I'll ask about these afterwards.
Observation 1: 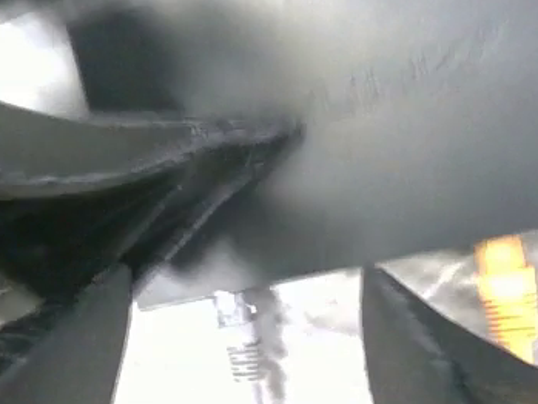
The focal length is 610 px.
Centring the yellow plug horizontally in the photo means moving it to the left.
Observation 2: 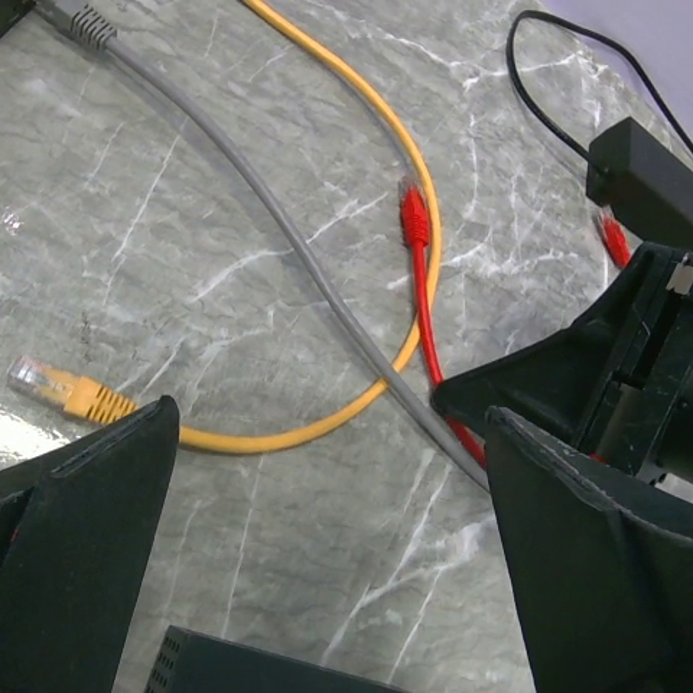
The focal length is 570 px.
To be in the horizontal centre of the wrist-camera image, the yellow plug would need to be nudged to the right.
